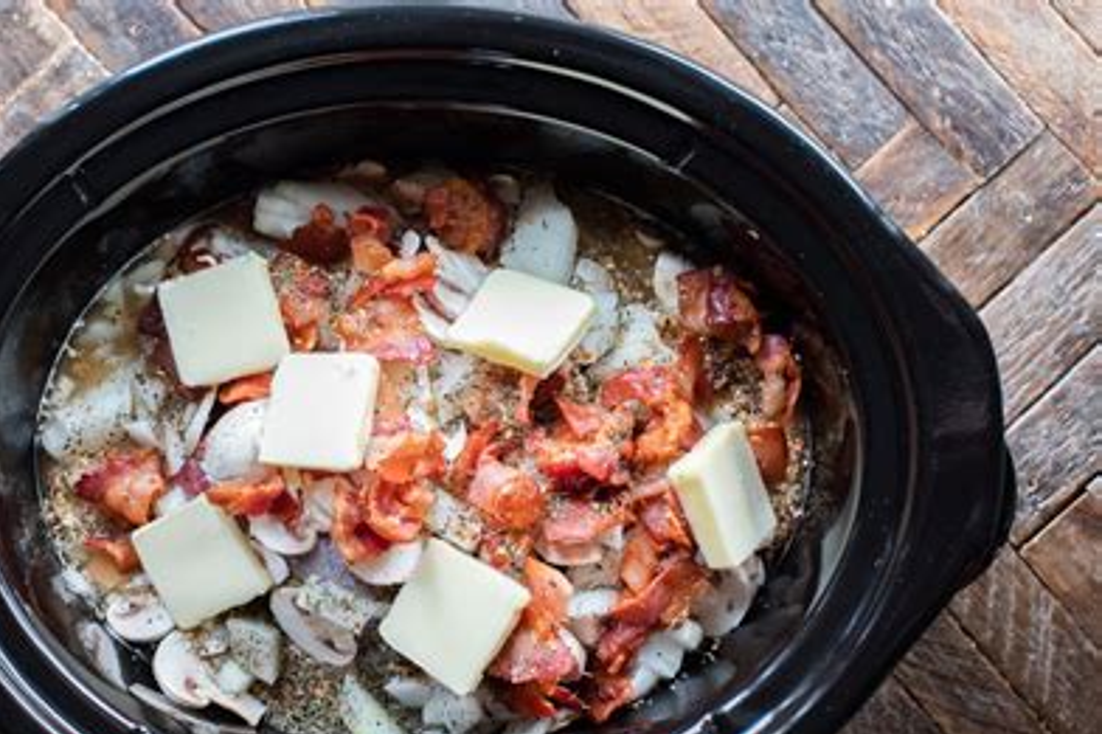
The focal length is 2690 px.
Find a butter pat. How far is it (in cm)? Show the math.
Location: (454, 617)
Edges: (428, 673), (476, 561)
Size in pixels = √((476 − 428)² + (673 − 561)²) = 122 px
True size ≈ 3.8 cm
Depth = focal length × true size ÷ size in pixels = 2690 × 3.8 ÷ 122 = 83.8 cm
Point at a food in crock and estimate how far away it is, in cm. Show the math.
Location: (423, 456)
Edges: (46, 462), (805, 451)
Size in pixels = √((805 − 46)² + (462 − 451)²) = 759 px
True size ≈ 24.3 cm
Depth = focal length × true size ÷ size in pixels = 2690 × 24.3 ÷ 759 = 86.1 cm
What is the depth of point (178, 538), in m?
0.855
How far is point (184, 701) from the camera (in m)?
0.869
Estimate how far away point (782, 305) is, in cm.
86.6
